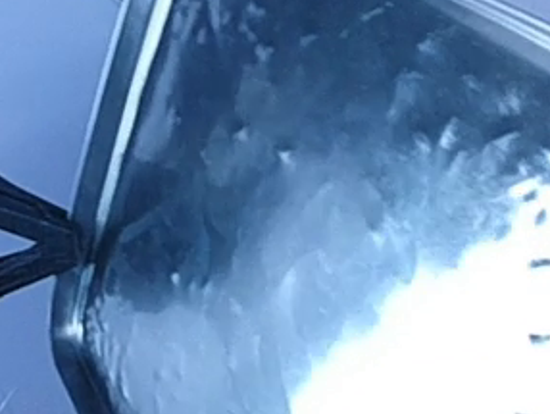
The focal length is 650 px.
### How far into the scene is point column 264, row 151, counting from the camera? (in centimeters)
16.9 cm

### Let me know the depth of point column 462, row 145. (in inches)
4.9 in

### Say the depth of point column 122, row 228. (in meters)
0.221 m

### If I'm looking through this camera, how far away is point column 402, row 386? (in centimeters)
13.2 cm

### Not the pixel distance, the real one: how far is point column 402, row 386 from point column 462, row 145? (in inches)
2.0 in

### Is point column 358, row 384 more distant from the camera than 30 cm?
no

